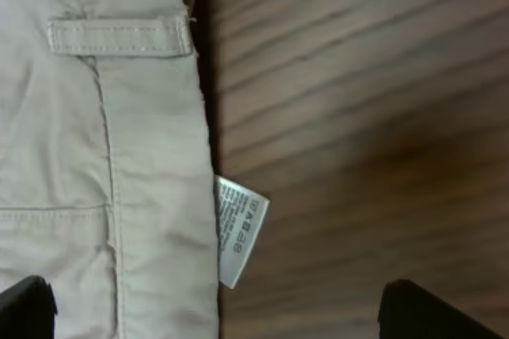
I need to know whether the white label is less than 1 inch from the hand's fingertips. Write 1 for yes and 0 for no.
0
